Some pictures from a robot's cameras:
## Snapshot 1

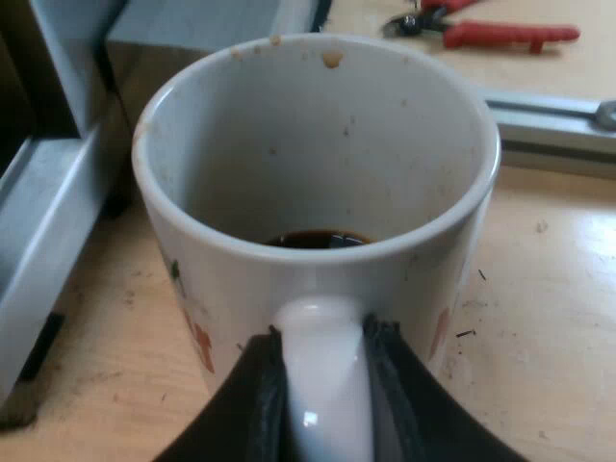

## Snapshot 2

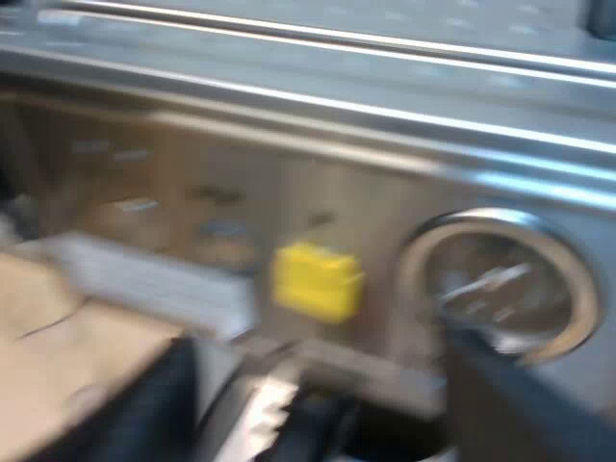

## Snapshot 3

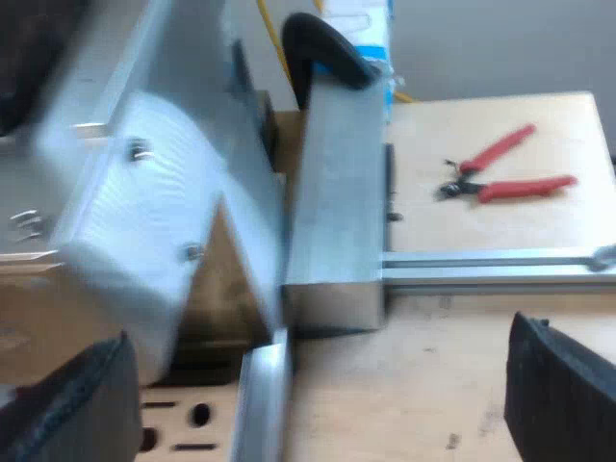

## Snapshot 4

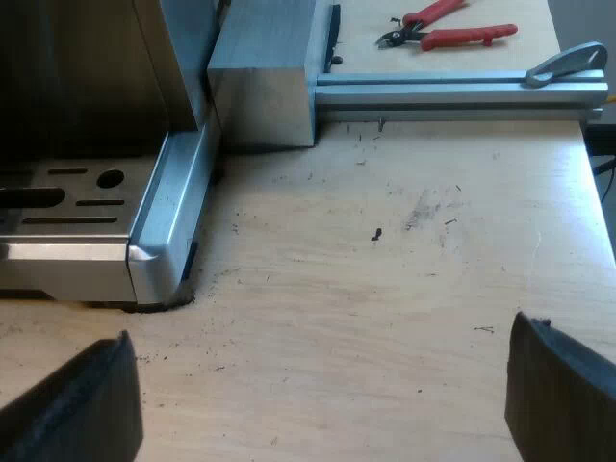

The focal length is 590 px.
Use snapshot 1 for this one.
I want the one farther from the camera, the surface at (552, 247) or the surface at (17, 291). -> The surface at (552, 247).
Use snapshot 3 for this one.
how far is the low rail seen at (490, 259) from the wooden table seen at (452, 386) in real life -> 4.7 inches.
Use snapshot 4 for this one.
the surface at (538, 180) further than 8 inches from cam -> Yep.
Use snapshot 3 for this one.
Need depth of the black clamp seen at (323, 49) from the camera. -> 25.5 inches.
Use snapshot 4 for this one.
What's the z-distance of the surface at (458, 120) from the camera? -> 20.8 inches.
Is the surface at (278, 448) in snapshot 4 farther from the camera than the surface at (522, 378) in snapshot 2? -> Yep.
